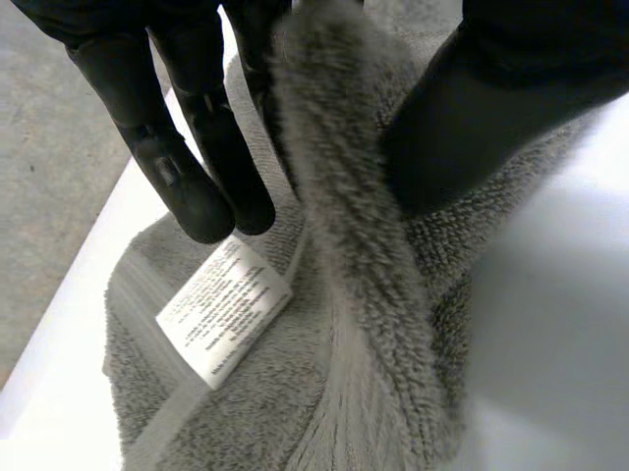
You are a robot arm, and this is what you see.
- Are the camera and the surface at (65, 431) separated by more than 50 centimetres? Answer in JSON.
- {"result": false}
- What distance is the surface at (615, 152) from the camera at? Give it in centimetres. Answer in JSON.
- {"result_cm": 15.1}
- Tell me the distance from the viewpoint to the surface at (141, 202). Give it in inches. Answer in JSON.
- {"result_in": 18.1}
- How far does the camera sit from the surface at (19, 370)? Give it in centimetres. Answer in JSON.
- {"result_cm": 51.5}
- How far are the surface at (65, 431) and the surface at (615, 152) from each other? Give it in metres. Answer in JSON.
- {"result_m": 0.420}
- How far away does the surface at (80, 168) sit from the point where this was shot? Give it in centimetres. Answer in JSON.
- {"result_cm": 55.2}
